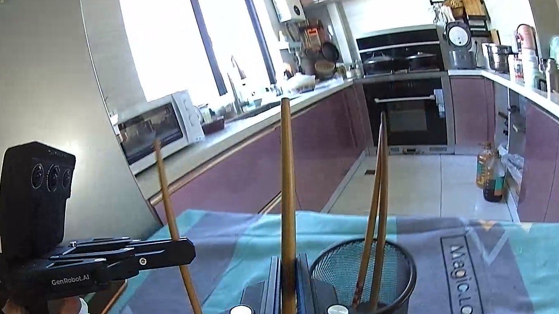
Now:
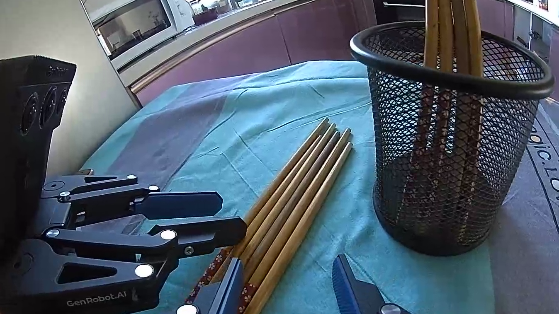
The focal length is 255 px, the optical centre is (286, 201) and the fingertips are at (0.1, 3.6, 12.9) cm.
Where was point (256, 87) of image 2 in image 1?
[259, 236]
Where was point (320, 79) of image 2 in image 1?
[306, 235]
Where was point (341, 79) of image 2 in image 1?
[320, 236]
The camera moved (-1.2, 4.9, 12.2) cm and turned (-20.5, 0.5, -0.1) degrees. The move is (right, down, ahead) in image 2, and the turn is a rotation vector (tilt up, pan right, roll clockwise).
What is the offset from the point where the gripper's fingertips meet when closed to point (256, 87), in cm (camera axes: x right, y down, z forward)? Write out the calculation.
Match in image 1: (259, 236)
Lens distortion: too large to triangulate
Estimated depth ≈ 29.2 cm
Right of the camera ≈ -3.8 cm
Down from the camera ≈ -14.1 cm
From the fingertips = (right, down, depth) - fingertips = (-3.8, -14.1, 29.2) - (0.1, 3.6, 12.9) = (-3.9, -17.7, 16.3) cm
Between the fingers? no
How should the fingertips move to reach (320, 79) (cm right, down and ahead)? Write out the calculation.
Match in image 1: (306, 235)
Lens distortion: too large to triangulate
Estimated depth ≈ 26.0 cm
Right of the camera ≈ 3.8 cm
Down from the camera ≈ -13.7 cm
From the fingertips = (right, down, depth) - fingertips = (3.8, -13.7, 26.0) - (0.1, 3.6, 12.9) = (3.7, -17.3, 13.1) cm
Between the fingers? no
